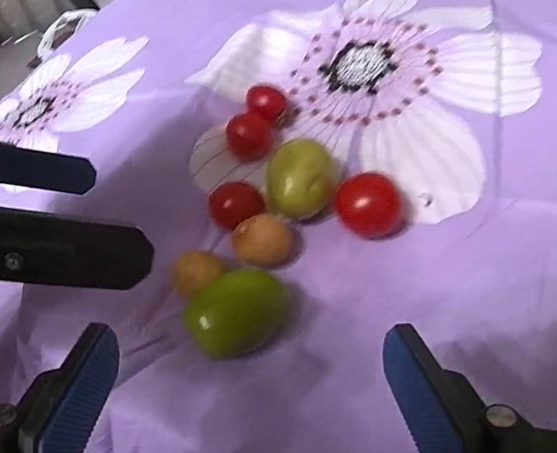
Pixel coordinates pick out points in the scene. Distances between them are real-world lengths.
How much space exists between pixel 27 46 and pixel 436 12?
2092 millimetres

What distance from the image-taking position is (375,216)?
18.7 cm

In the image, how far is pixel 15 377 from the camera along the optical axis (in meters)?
0.195

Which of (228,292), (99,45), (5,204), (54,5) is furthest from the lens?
(54,5)

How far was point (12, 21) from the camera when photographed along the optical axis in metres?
1.731

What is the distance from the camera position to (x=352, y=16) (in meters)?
0.286

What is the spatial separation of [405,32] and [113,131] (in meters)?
0.220

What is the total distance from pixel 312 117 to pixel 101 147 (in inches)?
5.85

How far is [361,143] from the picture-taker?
0.239 metres

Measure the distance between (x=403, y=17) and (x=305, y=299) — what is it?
0.727 feet

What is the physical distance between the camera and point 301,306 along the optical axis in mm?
185

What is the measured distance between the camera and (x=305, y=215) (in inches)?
8.01

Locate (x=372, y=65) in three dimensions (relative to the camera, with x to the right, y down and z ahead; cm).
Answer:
(6.3, -10.6, 26.1)

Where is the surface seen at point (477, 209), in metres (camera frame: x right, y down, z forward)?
(0.096, -0.008, 0.189)

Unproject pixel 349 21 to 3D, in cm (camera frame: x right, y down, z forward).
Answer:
(5.3, -14.9, 28.1)

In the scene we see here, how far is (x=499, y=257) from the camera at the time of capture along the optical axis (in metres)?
0.169

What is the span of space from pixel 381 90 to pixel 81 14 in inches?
26.61

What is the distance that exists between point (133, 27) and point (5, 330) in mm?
361

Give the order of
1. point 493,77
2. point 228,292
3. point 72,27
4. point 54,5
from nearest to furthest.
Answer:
point 228,292 < point 493,77 < point 72,27 < point 54,5

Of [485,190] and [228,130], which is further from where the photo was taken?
[228,130]

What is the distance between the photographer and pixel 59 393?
0.078 meters

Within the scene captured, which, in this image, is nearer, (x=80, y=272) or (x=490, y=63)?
(x=80, y=272)
